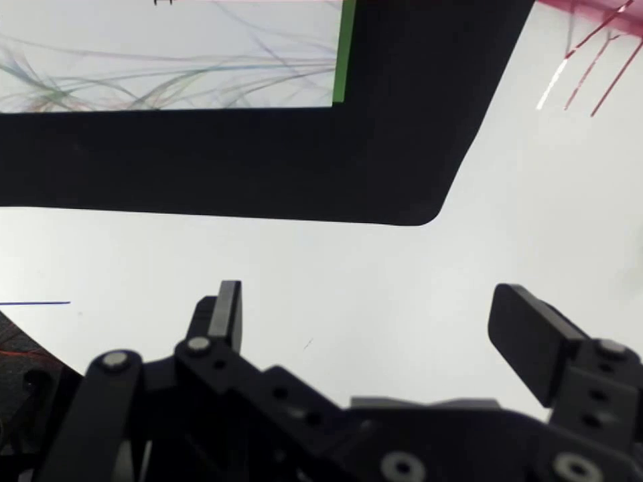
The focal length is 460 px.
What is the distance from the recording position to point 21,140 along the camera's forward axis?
1.002 ft

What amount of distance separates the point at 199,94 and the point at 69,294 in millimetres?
261

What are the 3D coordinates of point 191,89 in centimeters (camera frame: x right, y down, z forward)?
(-6.8, -7.9, 23.3)

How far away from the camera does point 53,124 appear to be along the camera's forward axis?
304 mm

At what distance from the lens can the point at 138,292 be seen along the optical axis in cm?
41.0

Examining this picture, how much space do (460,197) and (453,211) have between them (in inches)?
0.59

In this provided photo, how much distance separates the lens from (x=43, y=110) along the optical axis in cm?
22.3

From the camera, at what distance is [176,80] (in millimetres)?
229

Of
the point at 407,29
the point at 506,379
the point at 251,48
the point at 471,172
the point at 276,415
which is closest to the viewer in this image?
the point at 276,415

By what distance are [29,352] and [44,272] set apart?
1.243 m

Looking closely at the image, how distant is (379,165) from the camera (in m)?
0.384

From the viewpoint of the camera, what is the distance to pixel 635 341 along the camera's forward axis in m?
0.635

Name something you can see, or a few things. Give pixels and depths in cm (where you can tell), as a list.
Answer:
- green-edged book [345, 53]
- black mat [187, 167]: 34.6 cm
- white book [121, 59]: 21.8 cm
- white round table [322, 260]: 43.6 cm

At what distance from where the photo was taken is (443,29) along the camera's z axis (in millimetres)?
327

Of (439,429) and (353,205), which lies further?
(353,205)

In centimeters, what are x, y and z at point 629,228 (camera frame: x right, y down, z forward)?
(31.0, -1.3, 50.0)

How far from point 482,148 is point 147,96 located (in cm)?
27.9

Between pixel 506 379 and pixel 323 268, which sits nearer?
pixel 323 268
